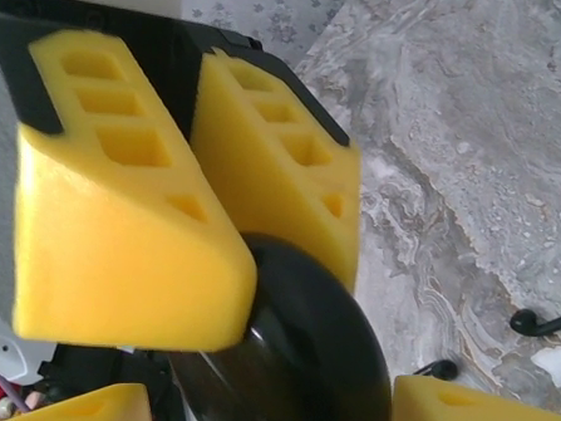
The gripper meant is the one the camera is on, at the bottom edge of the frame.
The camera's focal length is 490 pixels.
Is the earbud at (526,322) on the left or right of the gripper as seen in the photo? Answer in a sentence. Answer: The earbud at (526,322) is positioned to the gripper's right.
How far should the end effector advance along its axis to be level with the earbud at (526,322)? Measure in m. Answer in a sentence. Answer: Looking down the gripper's axis, the fingertips are behind the earbud at (526,322) by 0.15 m.
